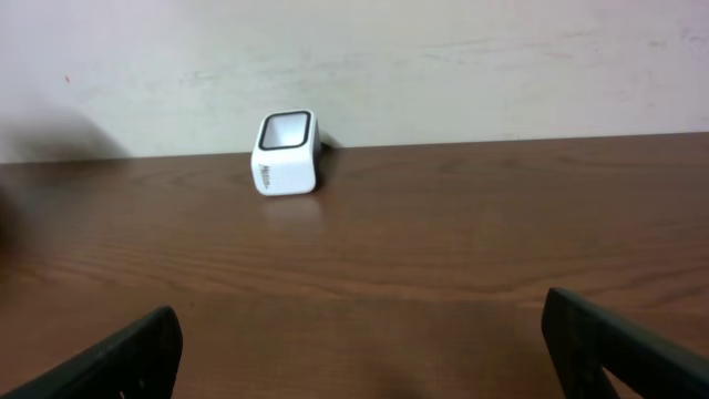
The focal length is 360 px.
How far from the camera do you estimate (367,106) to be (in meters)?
0.592

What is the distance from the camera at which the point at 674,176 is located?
0.426 meters

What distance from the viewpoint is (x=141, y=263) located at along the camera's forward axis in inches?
16.58

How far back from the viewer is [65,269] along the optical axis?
1.411 feet

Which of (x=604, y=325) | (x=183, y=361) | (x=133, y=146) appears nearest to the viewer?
(x=604, y=325)

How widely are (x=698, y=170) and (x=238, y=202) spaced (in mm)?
590

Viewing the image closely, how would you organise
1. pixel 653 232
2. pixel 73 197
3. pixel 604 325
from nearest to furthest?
pixel 604 325, pixel 653 232, pixel 73 197

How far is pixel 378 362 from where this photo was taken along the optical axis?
0.272 m

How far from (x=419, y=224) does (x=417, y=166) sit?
0.149 metres

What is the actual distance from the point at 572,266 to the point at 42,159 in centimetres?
102.1

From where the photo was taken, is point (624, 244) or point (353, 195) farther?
point (353, 195)

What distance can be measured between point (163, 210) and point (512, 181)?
1.619ft

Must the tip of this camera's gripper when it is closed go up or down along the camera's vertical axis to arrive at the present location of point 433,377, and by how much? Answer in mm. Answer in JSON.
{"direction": "down", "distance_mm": 93}

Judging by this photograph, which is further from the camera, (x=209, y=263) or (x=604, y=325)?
(x=209, y=263)

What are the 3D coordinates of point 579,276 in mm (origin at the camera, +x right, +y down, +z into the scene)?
(202, 69, 315)

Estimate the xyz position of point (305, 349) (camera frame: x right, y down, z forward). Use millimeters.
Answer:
(-37, 123, 291)

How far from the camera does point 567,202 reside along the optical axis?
16.20 inches

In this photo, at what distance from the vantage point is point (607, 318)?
0.074m

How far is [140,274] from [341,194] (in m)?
0.261

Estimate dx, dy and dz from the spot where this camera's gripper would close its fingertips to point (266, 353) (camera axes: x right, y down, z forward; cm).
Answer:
(-6.9, 9.2, 19.9)

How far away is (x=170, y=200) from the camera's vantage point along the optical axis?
55.4 centimetres

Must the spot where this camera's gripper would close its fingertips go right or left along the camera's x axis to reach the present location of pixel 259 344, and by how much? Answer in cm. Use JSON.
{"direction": "left", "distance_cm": 7.7}

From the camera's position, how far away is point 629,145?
0.509 metres

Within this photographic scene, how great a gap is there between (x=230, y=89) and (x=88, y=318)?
0.412 meters

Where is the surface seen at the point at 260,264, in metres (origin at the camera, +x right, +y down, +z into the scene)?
(-0.099, 0.072, 0.393)

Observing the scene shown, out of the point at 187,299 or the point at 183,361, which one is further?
the point at 187,299

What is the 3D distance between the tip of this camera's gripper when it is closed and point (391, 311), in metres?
0.229
